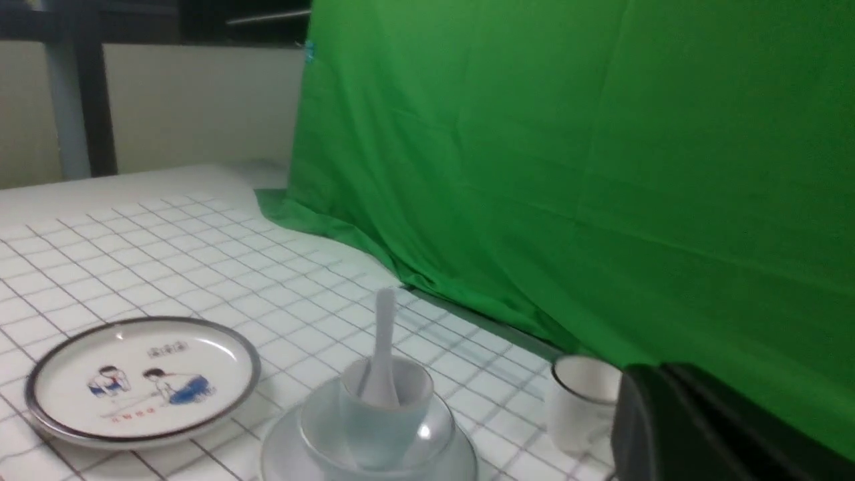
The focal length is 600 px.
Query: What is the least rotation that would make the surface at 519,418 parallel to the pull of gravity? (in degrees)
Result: 90 deg
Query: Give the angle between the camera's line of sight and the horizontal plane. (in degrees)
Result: 22 deg
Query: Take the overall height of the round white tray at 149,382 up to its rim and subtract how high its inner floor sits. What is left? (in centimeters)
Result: 1.7 cm
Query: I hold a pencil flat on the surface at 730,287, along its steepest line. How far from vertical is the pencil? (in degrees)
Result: 0 deg
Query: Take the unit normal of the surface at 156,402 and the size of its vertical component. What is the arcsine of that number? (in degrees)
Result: 89 deg
